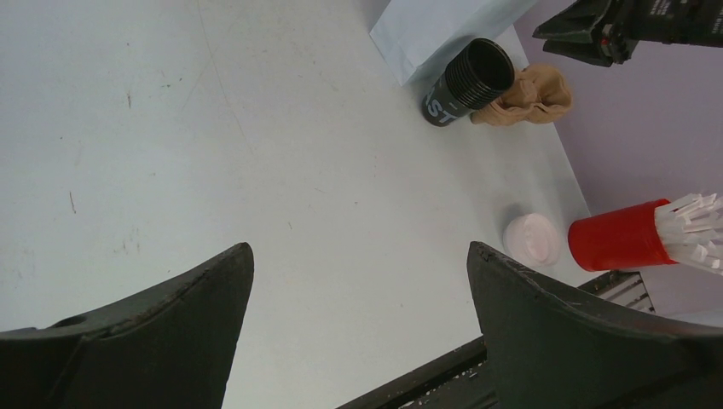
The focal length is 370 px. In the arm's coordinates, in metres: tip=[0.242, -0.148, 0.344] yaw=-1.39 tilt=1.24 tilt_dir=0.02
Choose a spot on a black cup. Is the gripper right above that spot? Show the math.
Black cup: at (475, 80)
Spot straight below the gripper: (247, 301)
Error right in the image ≈ 0.266 m
Error up in the image ≈ 0.302 m
Image right, in the arm's axes = (cos(yaw), sin(yaw)) = (cos(-1.39), sin(-1.39)) = (0.180, -0.984)
Image up, in the arm's axes = (-sin(yaw), cos(yaw)) = (0.984, 0.180)
Move = error right · image right + error up · image up = 0.266 · (0.180, -0.984) + 0.302 · (0.984, 0.180) = (0.345, -0.207) m
New position = tip + move = (0.242, -0.148) + (0.345, -0.207) = (0.587, -0.355) m
Length of the move = √(0.345² + (-0.207)²) = 0.402 m
Lined up (within 0.02 m)? 0.402 ≥ 0.02, so no
